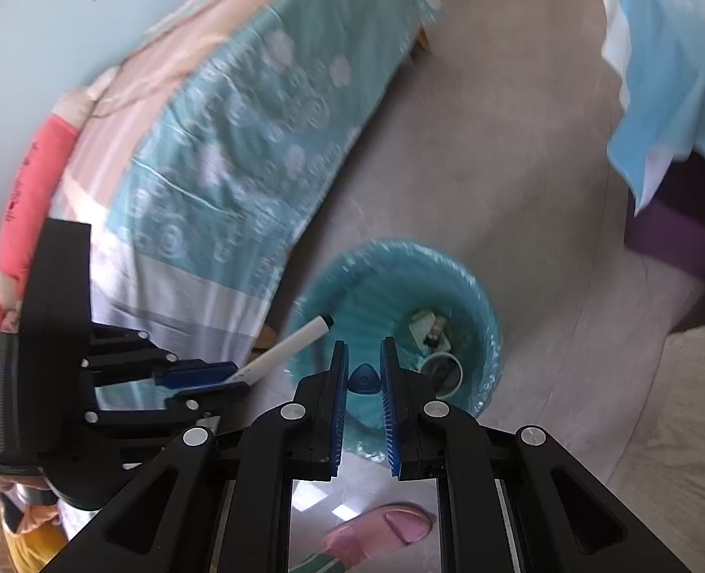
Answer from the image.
- camera-to-spot at pixel [179, 207] distance: 37.8 cm.
- distance between the spot at pixel [384, 449] and the spot at pixel [603, 267]: 49.1 cm.
- lens-to-spot at pixel [159, 72] distance: 44.6 cm.
- the spot at pixel [230, 196] depth value: 43.5 cm.
- range the spot at pixel [230, 196] to the spot at pixel [320, 251]: 30.0 cm.
